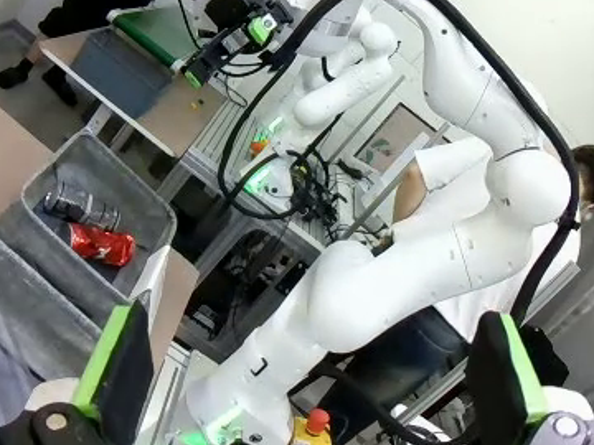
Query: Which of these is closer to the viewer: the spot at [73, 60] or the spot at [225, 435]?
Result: The spot at [225, 435]
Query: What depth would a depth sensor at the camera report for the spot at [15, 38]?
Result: 10.6 ft
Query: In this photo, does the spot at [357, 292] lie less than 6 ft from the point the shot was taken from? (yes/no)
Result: Yes
